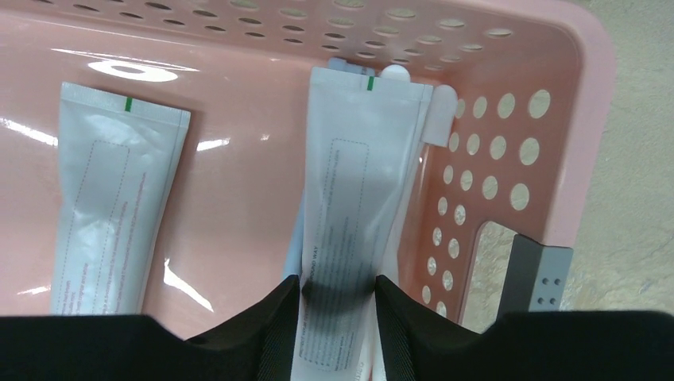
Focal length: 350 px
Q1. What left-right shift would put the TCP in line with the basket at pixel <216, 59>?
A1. left by 53 mm

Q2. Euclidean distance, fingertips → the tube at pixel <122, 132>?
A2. about 108 mm

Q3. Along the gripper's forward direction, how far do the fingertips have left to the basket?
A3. about 69 mm

